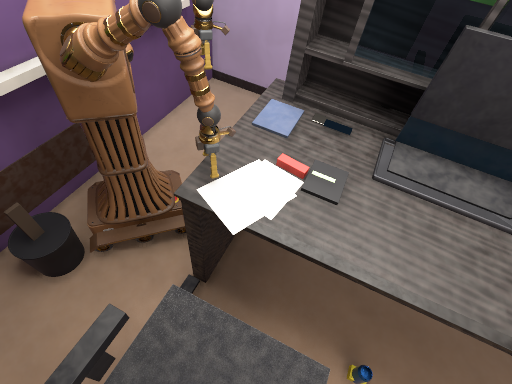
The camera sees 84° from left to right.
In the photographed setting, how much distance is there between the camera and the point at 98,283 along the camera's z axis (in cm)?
150.3

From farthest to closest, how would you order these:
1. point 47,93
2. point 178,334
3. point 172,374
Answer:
1. point 47,93
2. point 178,334
3. point 172,374

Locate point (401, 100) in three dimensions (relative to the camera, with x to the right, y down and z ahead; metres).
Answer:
(0.682, -0.429, 1.322)

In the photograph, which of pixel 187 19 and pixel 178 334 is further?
pixel 187 19

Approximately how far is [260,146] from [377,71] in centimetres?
53.8

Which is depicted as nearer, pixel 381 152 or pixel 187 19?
pixel 381 152

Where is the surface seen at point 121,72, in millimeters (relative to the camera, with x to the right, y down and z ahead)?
(-451, -401, 946)

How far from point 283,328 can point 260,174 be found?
0.880 m

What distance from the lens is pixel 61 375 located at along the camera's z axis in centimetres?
70.5

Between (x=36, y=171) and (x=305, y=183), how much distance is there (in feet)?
4.874

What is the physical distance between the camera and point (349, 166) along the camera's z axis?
113.6 centimetres

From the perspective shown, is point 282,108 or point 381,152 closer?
point 381,152

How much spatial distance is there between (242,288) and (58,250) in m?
0.937

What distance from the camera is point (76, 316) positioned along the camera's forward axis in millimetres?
1393

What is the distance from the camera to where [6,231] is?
1537 mm

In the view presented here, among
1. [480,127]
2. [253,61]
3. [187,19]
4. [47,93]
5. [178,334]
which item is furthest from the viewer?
[253,61]

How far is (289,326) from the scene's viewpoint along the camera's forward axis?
1467 mm

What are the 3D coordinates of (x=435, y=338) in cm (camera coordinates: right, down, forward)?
(95.8, 78.2, 150.5)

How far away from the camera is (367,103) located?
1.375 metres

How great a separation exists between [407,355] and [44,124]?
7.336ft

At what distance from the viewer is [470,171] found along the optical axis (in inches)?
44.70

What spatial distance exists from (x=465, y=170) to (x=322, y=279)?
910mm

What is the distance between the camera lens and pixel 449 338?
4.964 ft
